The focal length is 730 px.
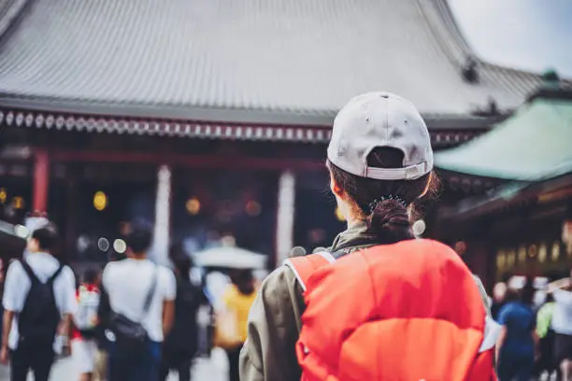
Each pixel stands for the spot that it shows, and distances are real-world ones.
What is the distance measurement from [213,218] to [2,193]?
4060 millimetres

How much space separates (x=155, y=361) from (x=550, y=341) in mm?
3961

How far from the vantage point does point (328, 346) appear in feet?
4.07

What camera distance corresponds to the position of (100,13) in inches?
556

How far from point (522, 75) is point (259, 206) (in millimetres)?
5729

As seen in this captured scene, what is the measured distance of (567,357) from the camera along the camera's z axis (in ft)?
19.7

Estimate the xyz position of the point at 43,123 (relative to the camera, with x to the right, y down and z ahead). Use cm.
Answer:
(-356, -98, 1068)

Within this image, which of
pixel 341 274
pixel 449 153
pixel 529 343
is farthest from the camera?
pixel 449 153

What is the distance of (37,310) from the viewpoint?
4238 mm

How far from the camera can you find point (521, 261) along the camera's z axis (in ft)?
28.6

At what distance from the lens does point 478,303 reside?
127 centimetres

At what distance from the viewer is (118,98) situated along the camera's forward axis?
1120cm

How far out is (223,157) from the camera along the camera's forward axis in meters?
12.2

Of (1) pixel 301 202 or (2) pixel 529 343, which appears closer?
(2) pixel 529 343

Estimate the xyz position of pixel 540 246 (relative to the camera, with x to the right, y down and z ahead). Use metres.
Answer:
(2.84, 0.63, 8.12)

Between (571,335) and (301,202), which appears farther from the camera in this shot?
(301,202)

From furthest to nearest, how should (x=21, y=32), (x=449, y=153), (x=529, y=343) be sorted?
1. (x=21, y=32)
2. (x=449, y=153)
3. (x=529, y=343)

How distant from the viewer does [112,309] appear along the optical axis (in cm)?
408

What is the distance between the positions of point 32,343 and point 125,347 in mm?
615

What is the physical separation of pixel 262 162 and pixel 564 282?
6462 mm

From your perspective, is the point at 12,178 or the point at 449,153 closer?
the point at 449,153

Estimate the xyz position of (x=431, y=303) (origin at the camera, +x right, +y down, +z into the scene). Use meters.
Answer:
(0.25, 0.19, 1.25)

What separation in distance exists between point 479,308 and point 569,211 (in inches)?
258
